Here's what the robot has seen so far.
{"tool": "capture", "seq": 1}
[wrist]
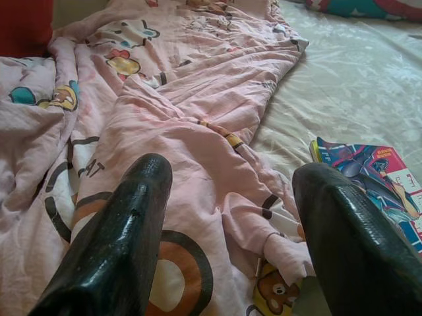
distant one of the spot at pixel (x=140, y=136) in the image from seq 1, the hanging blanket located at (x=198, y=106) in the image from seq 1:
The hanging blanket located at (x=198, y=106) in the image from seq 1
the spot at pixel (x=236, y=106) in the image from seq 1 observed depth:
45.5 centimetres
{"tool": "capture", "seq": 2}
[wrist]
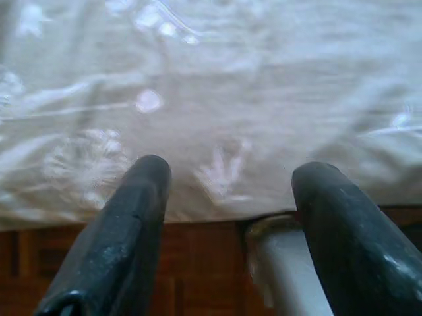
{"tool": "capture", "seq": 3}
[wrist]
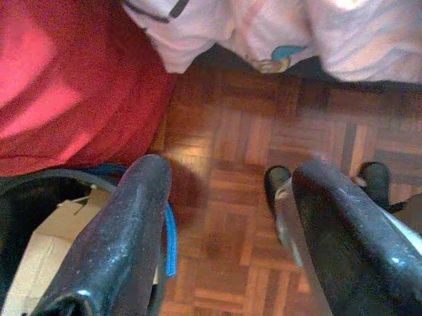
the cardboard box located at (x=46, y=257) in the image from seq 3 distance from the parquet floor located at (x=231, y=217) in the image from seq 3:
39.1 centimetres
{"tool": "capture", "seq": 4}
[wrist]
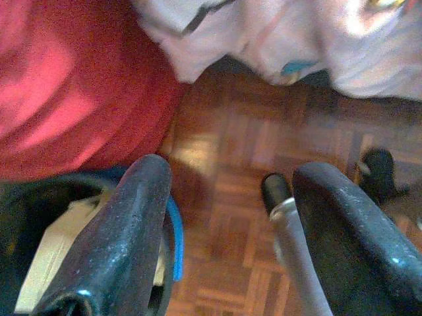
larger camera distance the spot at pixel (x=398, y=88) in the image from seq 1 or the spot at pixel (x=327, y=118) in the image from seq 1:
The spot at pixel (x=398, y=88) in the image from seq 1
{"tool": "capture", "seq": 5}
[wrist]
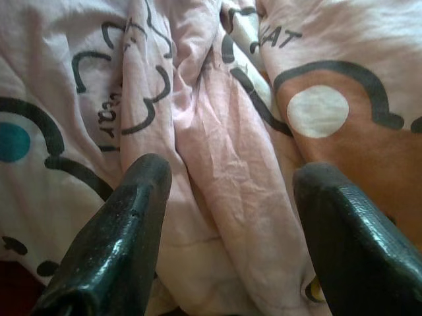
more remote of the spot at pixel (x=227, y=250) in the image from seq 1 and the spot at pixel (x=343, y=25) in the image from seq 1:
The spot at pixel (x=343, y=25) in the image from seq 1
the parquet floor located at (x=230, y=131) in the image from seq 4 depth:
63.0 centimetres
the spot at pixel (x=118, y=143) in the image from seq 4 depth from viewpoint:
39.0 centimetres
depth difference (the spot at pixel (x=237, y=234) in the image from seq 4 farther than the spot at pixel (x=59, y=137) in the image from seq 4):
37.6 centimetres
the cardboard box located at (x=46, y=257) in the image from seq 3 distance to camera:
41.5 centimetres
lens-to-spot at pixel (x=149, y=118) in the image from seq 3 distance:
51.7 centimetres
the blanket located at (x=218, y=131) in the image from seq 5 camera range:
19.5 centimetres
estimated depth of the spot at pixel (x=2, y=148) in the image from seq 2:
23.6 centimetres
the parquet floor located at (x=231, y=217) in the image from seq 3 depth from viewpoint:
65.6 centimetres
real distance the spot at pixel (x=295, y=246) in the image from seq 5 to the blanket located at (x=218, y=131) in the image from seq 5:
9.7 centimetres
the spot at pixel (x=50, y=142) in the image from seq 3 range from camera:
32.3 centimetres
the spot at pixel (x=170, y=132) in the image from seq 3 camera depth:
65.5 centimetres
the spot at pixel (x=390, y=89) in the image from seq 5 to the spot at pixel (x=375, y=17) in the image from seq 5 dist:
6.3 centimetres
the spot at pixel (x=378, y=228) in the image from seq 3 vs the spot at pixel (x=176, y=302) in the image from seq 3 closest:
The spot at pixel (x=378, y=228) in the image from seq 3
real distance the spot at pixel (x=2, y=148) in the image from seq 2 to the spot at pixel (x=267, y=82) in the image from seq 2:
24.1 centimetres
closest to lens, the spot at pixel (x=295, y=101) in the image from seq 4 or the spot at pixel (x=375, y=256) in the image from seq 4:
The spot at pixel (x=375, y=256) in the image from seq 4
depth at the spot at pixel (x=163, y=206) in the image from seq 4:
8.7 centimetres
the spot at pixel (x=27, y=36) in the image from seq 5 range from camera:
16.9 centimetres
